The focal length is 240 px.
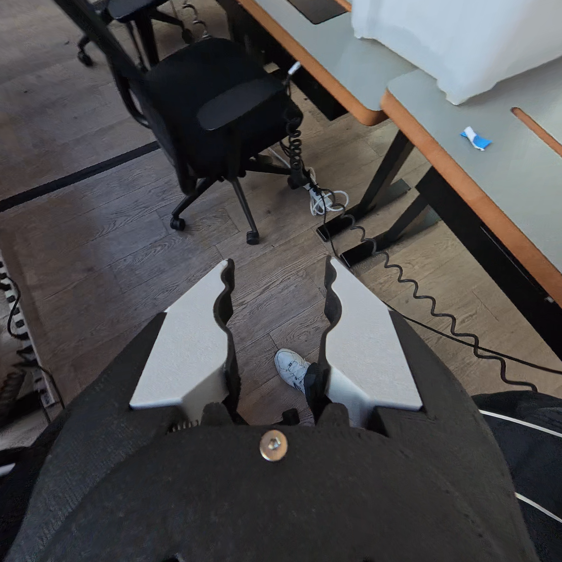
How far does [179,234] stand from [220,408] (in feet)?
4.035

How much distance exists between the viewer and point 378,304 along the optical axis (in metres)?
0.095

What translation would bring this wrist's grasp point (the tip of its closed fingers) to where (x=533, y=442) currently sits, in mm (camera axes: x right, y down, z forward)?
(270, 186, 99)

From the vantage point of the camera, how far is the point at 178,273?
109.9cm

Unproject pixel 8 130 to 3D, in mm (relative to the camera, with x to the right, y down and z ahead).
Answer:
(-1543, -853, 1336)

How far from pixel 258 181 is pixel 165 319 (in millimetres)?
1293

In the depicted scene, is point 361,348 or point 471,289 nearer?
point 361,348

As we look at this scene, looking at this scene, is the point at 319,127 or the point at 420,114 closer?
the point at 420,114

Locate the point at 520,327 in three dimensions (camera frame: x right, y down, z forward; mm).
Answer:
(1066, 205, 1050)

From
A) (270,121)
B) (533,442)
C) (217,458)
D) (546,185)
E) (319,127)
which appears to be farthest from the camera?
(319,127)

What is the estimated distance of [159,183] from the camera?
4.086 ft

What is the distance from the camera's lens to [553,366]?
3.282 feet

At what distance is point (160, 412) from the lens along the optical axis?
0.197ft

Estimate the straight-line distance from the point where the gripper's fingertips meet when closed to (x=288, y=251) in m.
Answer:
0.999

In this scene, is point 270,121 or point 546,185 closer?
point 546,185

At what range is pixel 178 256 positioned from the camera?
1.125 metres

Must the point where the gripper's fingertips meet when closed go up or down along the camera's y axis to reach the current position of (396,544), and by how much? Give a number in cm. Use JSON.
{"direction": "down", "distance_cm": 5.7}

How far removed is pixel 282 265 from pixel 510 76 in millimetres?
859

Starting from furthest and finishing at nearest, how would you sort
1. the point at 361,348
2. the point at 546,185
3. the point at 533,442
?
the point at 546,185 → the point at 533,442 → the point at 361,348

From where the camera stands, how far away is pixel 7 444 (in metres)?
0.885

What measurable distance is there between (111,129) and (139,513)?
1.854 meters

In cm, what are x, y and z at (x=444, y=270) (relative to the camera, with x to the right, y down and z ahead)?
(78.2, -5.2, 112.6)

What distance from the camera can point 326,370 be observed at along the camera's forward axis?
71 millimetres

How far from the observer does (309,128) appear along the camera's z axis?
54.29 inches

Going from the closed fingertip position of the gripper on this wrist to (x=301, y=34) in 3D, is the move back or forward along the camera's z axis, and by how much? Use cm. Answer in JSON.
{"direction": "forward", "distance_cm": 35.3}

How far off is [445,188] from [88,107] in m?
1.935

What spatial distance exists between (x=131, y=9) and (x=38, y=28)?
1.768 m
